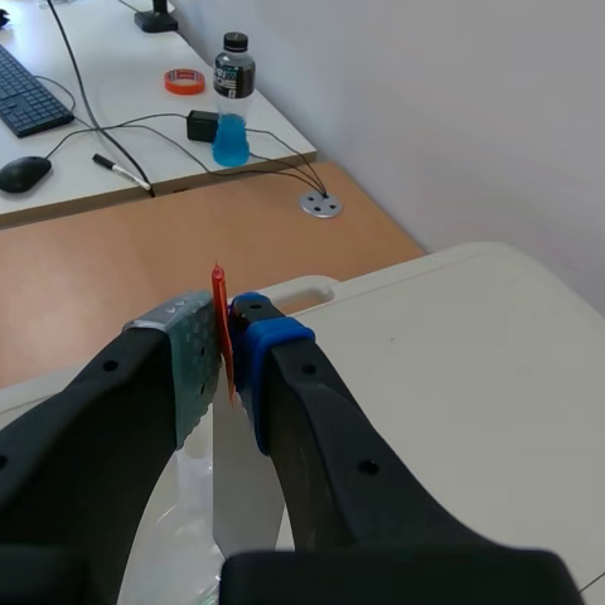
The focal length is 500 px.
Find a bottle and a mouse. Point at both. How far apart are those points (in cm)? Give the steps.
Bottle: pixel (230, 120), depth ~ 88.3 cm
Mouse: pixel (23, 174), depth ~ 80.8 cm
Offset across the image ~ 35.4 cm
Depth offset = 88.3 - 80.8 = 7.5 cm
Straight-line distance = sqrt(offset across the image**2 + depth offset**2) = sqrt(35.4**2 + 7.5**2) = 36.2 cm
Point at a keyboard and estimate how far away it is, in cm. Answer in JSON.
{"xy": [1, 82], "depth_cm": 102.3}
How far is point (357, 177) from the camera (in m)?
0.922
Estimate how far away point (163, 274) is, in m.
0.732
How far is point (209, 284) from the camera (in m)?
0.729
